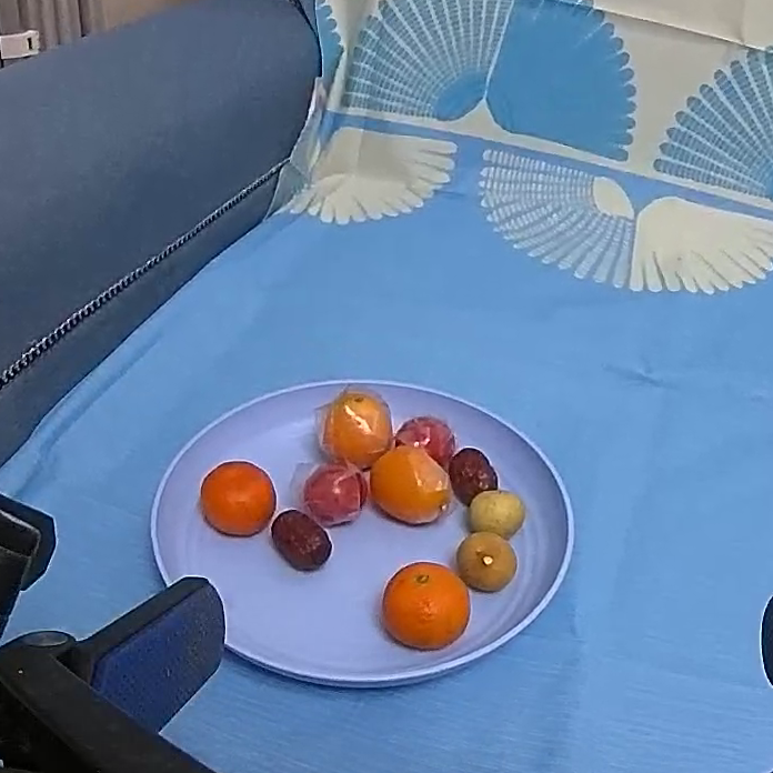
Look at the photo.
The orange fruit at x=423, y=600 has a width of 3.7 cm.
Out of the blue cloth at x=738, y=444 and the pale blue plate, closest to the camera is the pale blue plate.
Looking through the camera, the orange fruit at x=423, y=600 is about 34.0 cm away.
